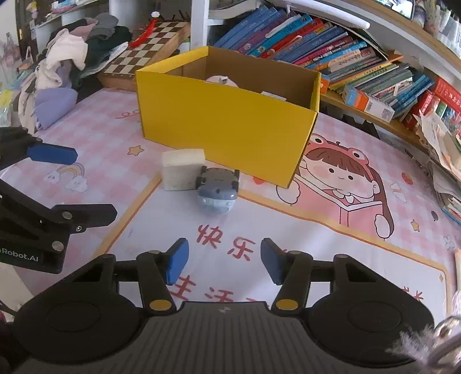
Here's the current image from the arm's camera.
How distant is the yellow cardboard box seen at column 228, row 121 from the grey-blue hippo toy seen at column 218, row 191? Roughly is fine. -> 9 cm
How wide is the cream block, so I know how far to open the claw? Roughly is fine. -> 5 cm
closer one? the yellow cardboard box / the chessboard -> the yellow cardboard box
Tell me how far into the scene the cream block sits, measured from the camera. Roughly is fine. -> 24 cm
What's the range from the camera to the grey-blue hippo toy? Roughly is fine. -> 21 cm
